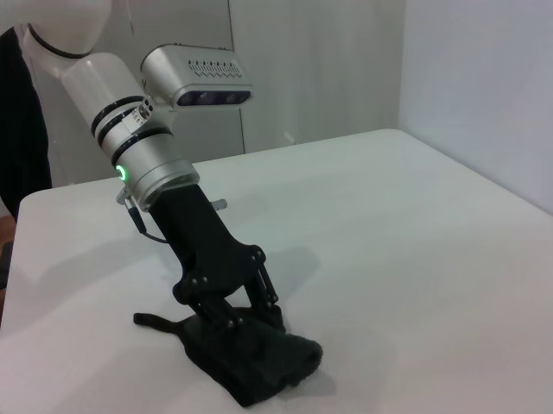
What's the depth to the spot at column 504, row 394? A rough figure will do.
15 inches
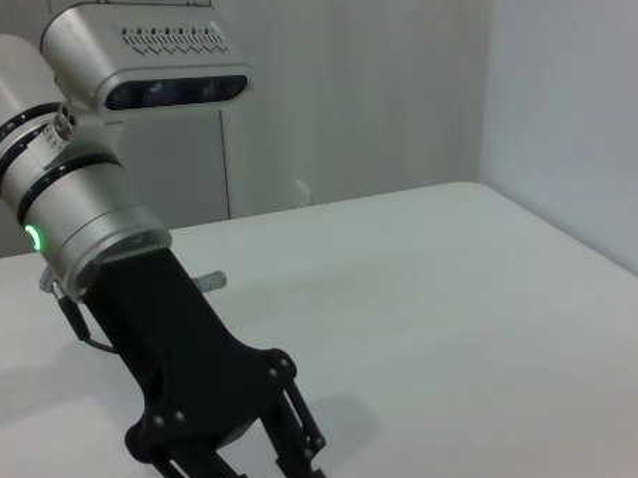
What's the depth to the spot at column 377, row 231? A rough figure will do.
30 inches
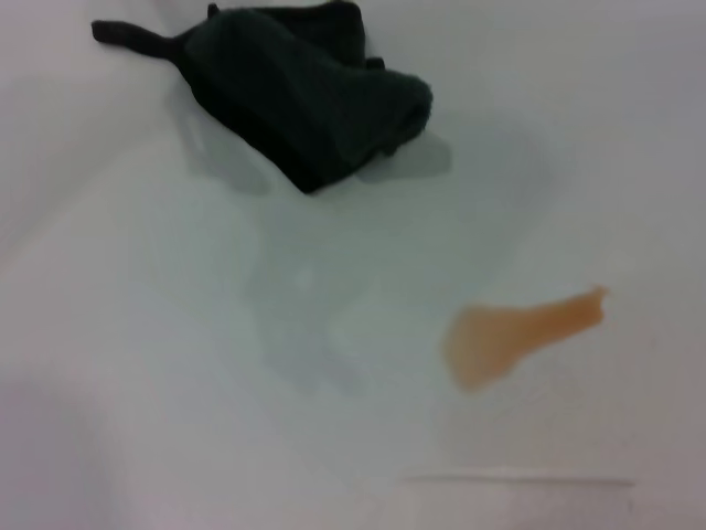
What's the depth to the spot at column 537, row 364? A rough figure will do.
10 inches
